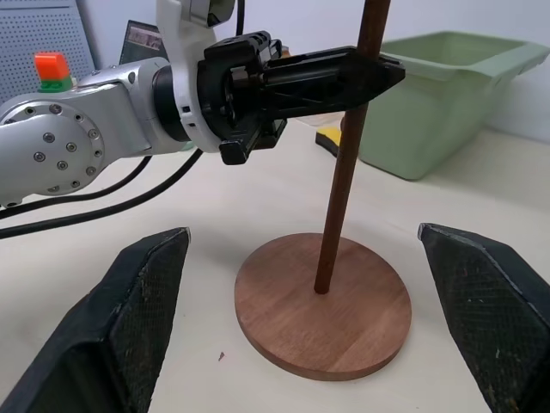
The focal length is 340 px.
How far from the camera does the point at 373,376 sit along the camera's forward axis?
23.5cm

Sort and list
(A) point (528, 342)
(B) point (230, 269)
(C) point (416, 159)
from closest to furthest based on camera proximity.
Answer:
1. (A) point (528, 342)
2. (B) point (230, 269)
3. (C) point (416, 159)

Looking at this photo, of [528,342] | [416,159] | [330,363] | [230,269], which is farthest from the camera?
[416,159]

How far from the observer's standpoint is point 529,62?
0.42m

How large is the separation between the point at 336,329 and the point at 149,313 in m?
0.21

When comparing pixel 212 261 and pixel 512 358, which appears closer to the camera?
pixel 512 358

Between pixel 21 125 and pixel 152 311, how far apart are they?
0.575 feet

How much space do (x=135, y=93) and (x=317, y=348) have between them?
211mm

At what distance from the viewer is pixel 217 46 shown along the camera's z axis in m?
0.19

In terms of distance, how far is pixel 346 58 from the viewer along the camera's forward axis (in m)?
0.18

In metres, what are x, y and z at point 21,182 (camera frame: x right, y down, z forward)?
(-0.145, -0.012, 0.196)

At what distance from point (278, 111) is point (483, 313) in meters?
0.16

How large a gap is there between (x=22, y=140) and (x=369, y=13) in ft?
0.65

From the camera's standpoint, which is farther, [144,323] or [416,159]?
[416,159]

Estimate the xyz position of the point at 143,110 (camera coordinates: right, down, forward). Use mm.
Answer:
(-80, -59, 216)

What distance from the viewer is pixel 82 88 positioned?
0.709 feet

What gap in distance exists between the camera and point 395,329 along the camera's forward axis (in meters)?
0.26

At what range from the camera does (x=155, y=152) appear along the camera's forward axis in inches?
9.23

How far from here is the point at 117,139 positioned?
22.1 cm

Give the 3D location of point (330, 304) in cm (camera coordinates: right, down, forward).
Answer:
(4.9, 8.1, 27.2)

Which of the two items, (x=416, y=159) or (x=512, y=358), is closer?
(x=512, y=358)

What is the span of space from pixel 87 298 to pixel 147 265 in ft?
0.04

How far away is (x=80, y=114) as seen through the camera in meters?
0.20
